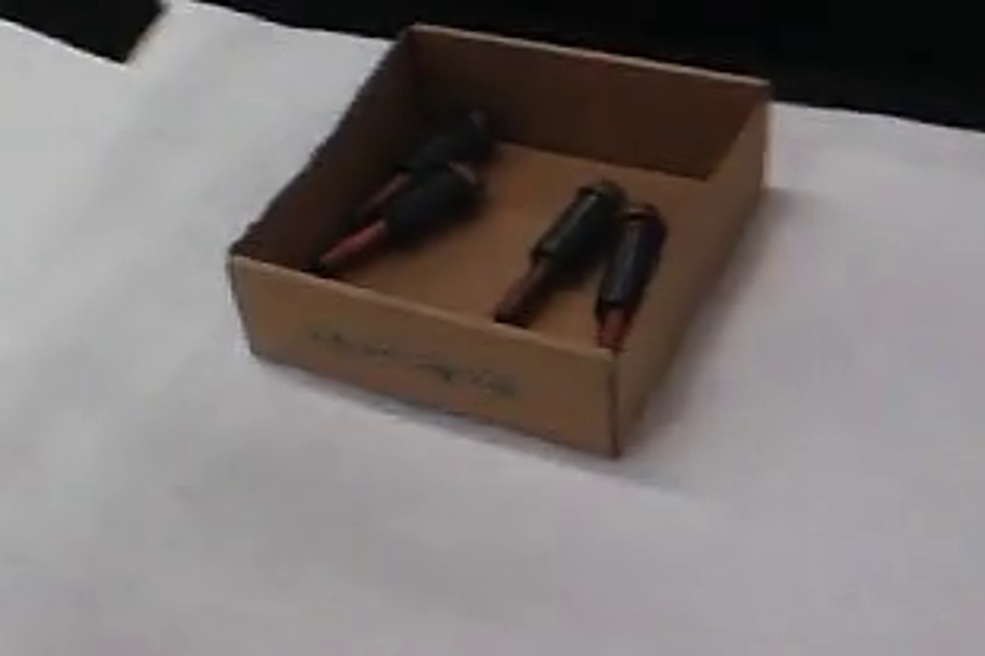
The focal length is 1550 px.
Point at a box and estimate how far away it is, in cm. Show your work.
Position in the image: (429, 350)
Endpoints: (305, 166), (720, 281)
Span in pixels = √((720 - 305)² + (281 - 166)²) = 431 px
True span ≈ 16.0 cm
Distance = focal length × true span / span in pixels = 1550 × 16.0 / 431 = 57.5 cm
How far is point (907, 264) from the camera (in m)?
0.558
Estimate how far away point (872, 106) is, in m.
0.623
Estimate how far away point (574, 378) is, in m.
0.500
